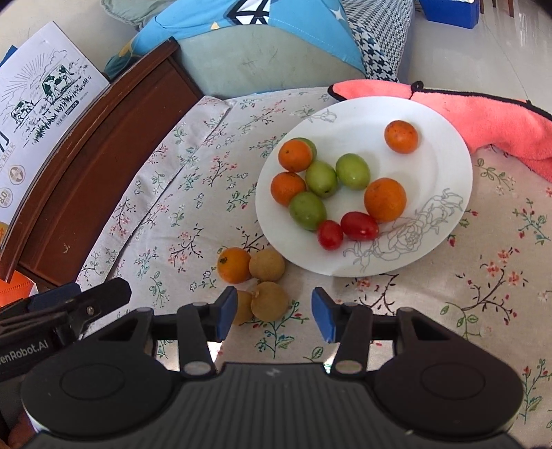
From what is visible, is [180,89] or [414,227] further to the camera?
[180,89]

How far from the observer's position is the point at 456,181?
0.157m

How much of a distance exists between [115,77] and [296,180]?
0.622m

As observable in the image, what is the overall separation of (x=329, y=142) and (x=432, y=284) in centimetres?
17.5

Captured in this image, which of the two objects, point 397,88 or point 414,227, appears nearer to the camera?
point 414,227

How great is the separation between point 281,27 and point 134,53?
14.20 inches

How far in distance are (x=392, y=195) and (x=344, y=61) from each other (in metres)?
0.258

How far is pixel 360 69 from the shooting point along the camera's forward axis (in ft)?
1.035

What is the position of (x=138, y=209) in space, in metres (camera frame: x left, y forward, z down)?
(0.205, 0.357, -0.035)

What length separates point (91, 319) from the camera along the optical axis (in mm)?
117

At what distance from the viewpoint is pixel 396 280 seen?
0.163 meters

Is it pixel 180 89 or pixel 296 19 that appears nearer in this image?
pixel 296 19

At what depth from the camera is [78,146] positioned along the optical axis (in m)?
0.278

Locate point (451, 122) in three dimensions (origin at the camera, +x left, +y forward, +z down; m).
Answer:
(-0.167, 0.179, -0.102)

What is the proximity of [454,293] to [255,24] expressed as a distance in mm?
402

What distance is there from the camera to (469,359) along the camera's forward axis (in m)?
0.049

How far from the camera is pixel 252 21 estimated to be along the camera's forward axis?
27.7cm

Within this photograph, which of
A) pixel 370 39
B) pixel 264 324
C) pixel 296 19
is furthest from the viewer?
pixel 370 39

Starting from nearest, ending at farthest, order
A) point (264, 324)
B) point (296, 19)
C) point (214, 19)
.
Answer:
point (264, 324) → point (296, 19) → point (214, 19)

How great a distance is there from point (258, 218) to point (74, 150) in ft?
0.961

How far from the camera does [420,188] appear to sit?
7.11 inches

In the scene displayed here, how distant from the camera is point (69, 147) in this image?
0.872 feet

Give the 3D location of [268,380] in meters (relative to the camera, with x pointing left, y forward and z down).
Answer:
(0.001, 0.053, 0.034)
